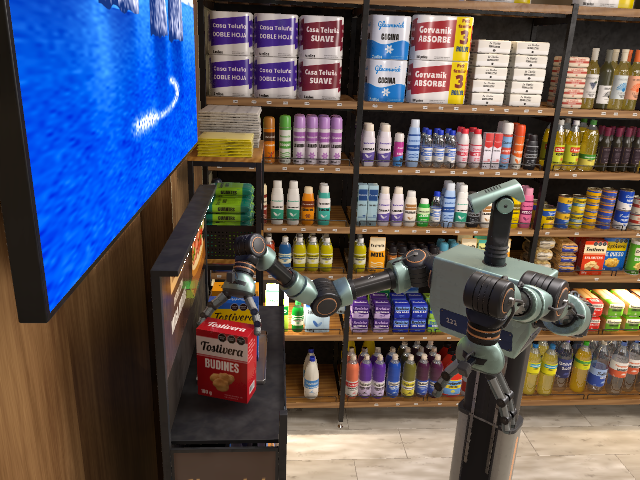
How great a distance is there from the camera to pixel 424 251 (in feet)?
5.77

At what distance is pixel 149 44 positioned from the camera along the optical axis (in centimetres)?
118.4

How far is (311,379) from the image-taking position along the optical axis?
3.23 meters

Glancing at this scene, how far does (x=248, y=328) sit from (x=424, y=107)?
171.7 centimetres

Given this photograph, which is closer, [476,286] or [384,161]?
[476,286]

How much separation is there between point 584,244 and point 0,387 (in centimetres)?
293.3

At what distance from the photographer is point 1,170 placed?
0.61 meters

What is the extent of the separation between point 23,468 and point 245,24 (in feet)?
6.89

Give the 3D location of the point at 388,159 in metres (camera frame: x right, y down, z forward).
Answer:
(0.351, -0.413, 2.843)

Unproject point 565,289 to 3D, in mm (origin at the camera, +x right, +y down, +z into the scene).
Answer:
(531, 107, 1200)

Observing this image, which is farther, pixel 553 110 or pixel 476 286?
pixel 553 110

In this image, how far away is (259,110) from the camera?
2.31 m

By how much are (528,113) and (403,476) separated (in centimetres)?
200.2

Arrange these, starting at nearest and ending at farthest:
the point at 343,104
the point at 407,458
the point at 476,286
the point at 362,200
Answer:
the point at 476,286 < the point at 343,104 < the point at 362,200 < the point at 407,458

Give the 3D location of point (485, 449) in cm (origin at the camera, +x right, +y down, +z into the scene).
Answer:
(57.4, 72.6, 192.3)

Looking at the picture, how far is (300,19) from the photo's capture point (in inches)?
104.00

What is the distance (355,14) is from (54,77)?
2.41 m

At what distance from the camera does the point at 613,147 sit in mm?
2911

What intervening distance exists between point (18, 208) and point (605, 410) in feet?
12.68

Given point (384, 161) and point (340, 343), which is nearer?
point (384, 161)

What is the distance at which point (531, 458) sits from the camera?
3.14 m

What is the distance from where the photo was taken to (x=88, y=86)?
80.5cm

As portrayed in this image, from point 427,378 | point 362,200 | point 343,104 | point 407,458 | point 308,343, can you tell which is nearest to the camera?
point 343,104
